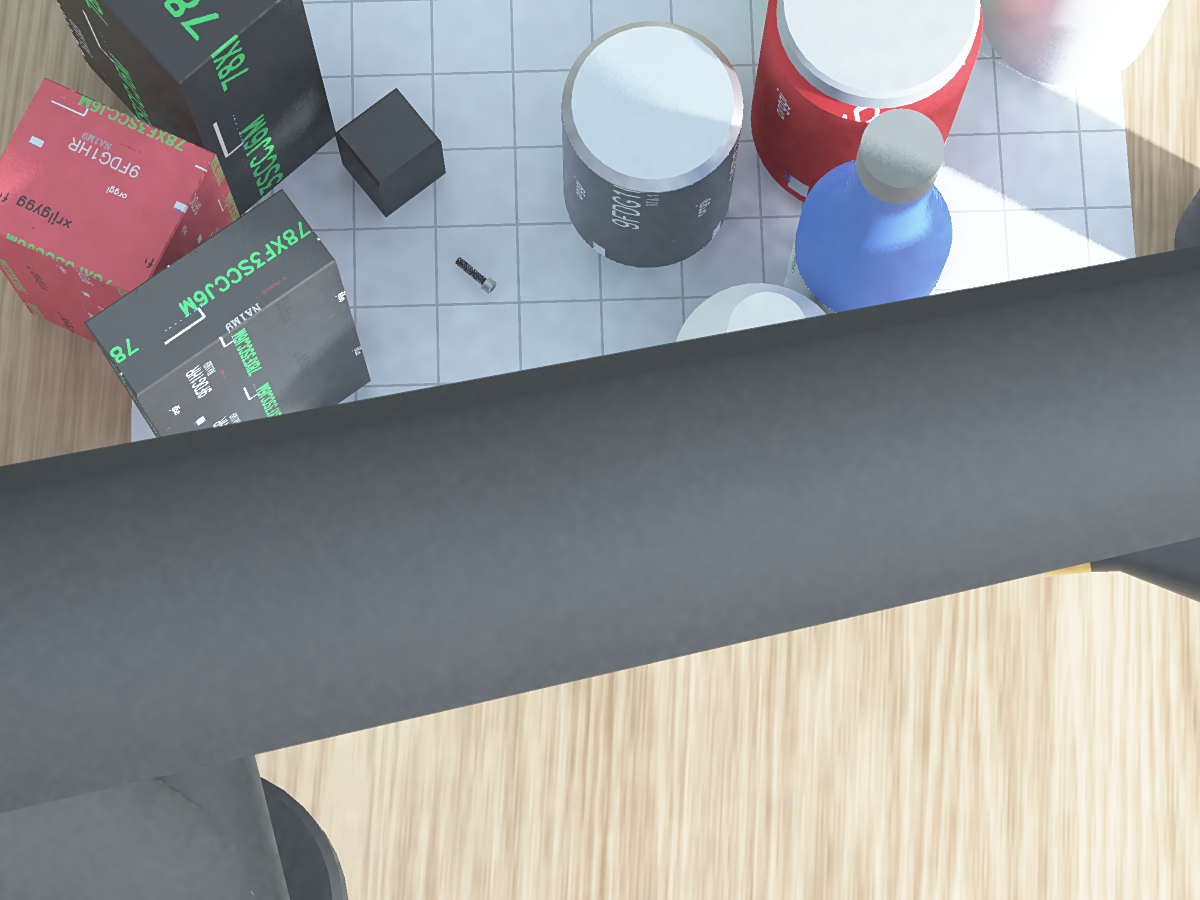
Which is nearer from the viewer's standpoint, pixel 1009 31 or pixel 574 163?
pixel 574 163

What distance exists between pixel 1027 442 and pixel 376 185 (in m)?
0.615

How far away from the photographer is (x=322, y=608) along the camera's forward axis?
21.41 inches

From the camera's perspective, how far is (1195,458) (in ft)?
2.036

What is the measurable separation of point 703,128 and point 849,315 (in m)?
0.503

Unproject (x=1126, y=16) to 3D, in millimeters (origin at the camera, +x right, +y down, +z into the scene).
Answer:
(222, -183, 1157)

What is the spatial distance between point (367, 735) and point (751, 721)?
0.163 metres

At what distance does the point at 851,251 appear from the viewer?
1041 millimetres

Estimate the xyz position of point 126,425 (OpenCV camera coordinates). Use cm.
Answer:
(-20.6, -1.1, 119.2)

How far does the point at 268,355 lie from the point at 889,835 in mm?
330

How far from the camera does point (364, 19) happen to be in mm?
1237

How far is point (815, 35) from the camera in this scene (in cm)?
108.8

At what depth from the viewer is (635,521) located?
56.8cm

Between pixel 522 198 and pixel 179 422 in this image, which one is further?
pixel 522 198

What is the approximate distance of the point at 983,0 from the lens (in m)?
1.224

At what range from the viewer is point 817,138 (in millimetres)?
1134

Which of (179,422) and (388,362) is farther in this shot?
(388,362)
